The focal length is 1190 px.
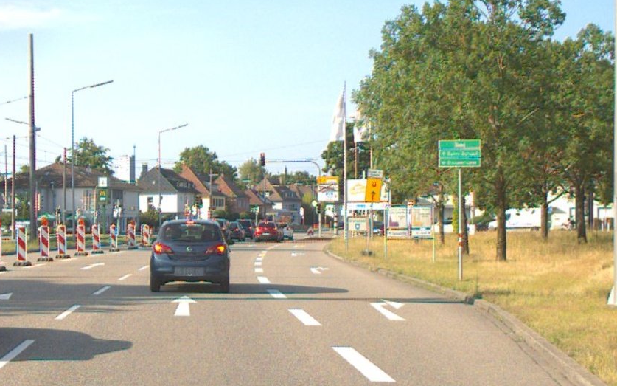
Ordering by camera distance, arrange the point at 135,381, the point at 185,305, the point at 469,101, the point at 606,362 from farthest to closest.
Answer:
the point at 469,101
the point at 185,305
the point at 606,362
the point at 135,381

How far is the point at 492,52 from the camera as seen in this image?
39829mm

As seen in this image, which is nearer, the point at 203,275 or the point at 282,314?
the point at 282,314

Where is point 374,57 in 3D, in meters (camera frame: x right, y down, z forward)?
(2.78, -5.53, 51.83)

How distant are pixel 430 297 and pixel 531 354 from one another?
32.5 feet

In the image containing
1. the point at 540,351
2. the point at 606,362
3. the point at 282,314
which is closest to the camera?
the point at 606,362

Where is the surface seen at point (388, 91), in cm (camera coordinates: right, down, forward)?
(274, -333, 4177)

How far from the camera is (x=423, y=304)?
21801mm

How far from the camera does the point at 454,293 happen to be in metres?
25.0

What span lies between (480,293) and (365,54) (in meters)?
28.9

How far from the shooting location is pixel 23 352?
43.4 ft

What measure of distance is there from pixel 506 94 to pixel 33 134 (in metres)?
28.9

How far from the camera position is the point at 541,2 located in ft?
135

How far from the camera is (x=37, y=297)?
73.0ft

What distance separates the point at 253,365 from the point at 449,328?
550 cm

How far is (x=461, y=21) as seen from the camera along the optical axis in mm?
40914

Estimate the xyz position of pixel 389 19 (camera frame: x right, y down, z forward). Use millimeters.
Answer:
(2865, -5901, 43275)

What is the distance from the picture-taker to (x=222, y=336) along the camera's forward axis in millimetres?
15383

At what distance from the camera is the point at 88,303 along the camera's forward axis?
20592 millimetres

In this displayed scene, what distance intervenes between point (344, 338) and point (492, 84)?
82.5 ft

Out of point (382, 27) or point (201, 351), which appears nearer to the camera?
point (201, 351)

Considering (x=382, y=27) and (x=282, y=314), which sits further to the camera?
(x=382, y=27)

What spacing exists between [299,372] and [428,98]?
29755 millimetres
